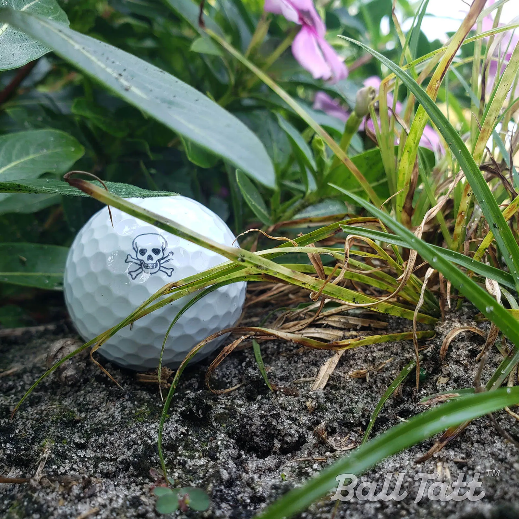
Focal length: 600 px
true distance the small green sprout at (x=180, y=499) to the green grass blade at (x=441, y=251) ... 0.07 metres
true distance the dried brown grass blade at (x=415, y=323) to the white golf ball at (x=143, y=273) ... 0.07 metres
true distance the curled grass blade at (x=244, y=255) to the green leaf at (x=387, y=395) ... 0.04 metres
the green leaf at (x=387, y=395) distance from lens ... 0.13 metres
